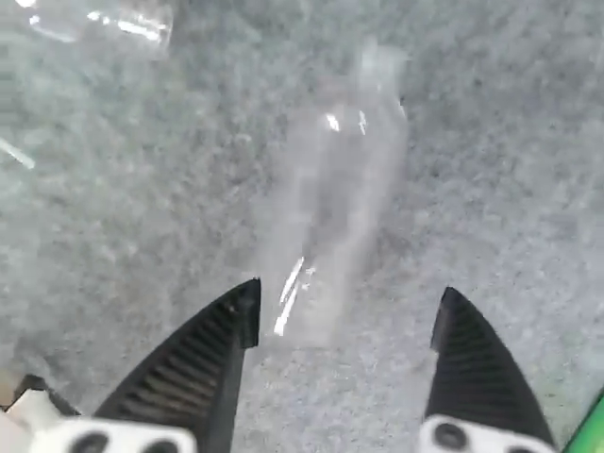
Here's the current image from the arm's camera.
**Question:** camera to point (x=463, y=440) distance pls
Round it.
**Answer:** Approximately 7 centimeters.

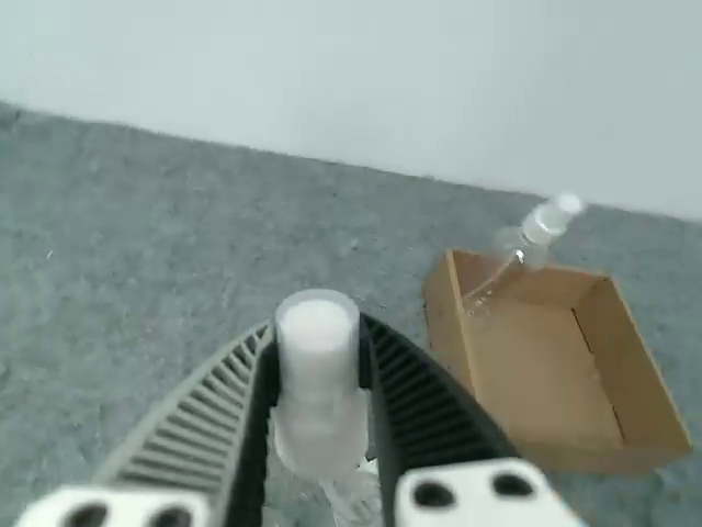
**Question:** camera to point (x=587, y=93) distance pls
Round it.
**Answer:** Approximately 55 centimeters.

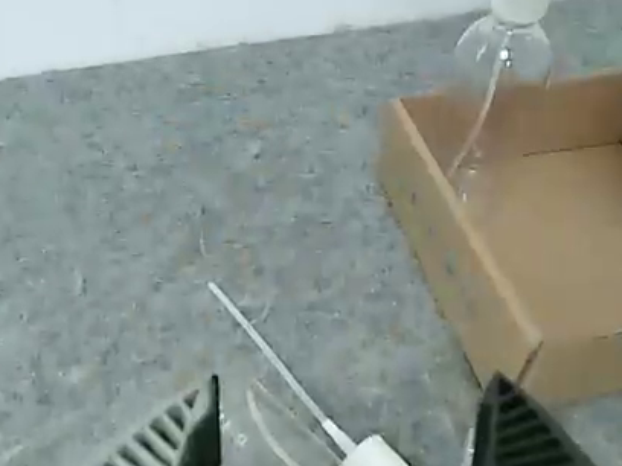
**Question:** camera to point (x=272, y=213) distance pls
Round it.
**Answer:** Approximately 38 centimeters.

